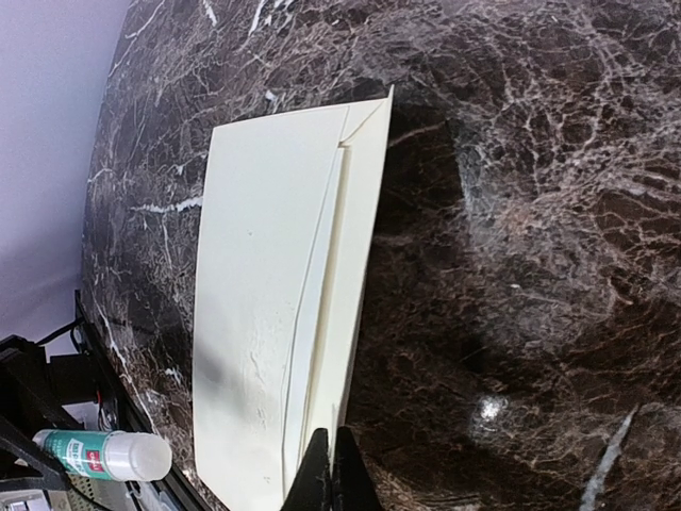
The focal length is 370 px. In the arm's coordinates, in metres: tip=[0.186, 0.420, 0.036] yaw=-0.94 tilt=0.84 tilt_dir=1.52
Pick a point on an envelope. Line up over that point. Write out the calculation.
Envelope: at (292, 188)
Going straight down, the gripper lands at: (383, 414)
Gap right in the picture ~ -0.040 m
Gap up in the picture ~ 0.081 m
Picture right, in the arm's axes = (cos(yaw), sin(yaw)) = (cos(-0.94), sin(-0.94)) = (0.590, -0.808)
Picture up, in the arm's axes = (-sin(yaw), cos(yaw)) = (0.808, 0.590)
Move = gap right * picture right + gap up * picture up = -0.040 * (0.590, -0.808) + 0.081 * (0.808, 0.590) = (0.042, 0.080) m
New position = tip + move = (0.186, 0.420) + (0.042, 0.080) = (0.228, 0.500) m
Length of the move = sqrt(0.042**2 + 0.080**2) = 0.090 m
Lined up to begin with (within 0.02 m)? 0.090 >= 0.02, so no
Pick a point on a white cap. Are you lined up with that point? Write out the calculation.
White cap: at (135, 457)
Going straight down, the gripper lands at: (383, 414)
Gap right in the picture ~ -0.071 m
Gap up in the picture ~ -0.024 m
Picture right, in the arm's axes = (cos(yaw), sin(yaw)) = (cos(-0.94), sin(-0.94)) = (0.590, -0.808)
Picture up, in the arm's axes = (-sin(yaw), cos(yaw)) = (0.808, 0.590)
Move = gap right * picture right + gap up * picture up = -0.071 * (0.590, -0.808) + (-0.024) * (0.808, 0.590) = (-0.061, 0.043) m
New position = tip + move = (0.186, 0.420) + (-0.061, 0.043) = (0.125, 0.463) m
Length of the move = sqrt((-0.061)**2 + 0.043**2) = 0.075 m
Lined up (within 0.02 m)? 0.075 >= 0.02, so no
